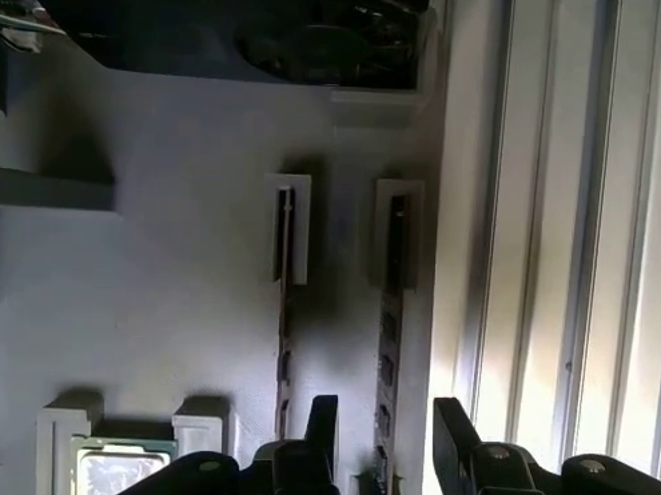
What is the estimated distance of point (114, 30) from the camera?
0.14m

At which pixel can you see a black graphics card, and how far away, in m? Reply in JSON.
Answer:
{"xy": [243, 18], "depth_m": 0.127}

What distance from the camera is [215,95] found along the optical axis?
0.616ft

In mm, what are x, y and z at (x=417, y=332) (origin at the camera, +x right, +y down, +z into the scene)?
(32, 32, 194)

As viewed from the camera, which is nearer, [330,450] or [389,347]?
[330,450]

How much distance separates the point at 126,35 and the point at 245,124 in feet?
0.18

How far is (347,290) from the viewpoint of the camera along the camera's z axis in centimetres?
19.1

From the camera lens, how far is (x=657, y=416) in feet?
0.65

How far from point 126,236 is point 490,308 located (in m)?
0.14

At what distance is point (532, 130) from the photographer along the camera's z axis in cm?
19.1

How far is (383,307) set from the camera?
0.19m

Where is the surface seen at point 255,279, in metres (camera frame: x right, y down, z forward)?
(-0.027, 0.012, 0.191)

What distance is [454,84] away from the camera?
0.624ft

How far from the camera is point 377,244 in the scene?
0.18m

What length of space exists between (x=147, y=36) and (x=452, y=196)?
0.11m

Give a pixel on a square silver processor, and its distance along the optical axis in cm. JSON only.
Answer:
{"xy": [124, 472], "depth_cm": 18.6}

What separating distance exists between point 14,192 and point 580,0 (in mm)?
195

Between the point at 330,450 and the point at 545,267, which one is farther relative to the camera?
the point at 545,267

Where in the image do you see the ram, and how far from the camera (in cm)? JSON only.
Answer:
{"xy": [391, 322], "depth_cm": 18.2}

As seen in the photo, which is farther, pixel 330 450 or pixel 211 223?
pixel 211 223
